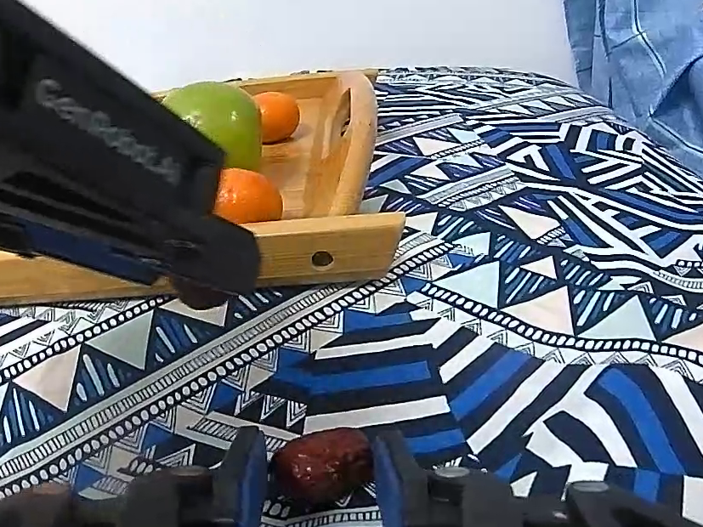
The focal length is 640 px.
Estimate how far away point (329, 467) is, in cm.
15.2
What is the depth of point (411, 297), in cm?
24.4
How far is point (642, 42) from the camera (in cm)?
52.6
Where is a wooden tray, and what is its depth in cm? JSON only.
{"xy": [320, 243], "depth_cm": 23.6}
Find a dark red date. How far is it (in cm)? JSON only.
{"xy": [325, 466], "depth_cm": 15.2}
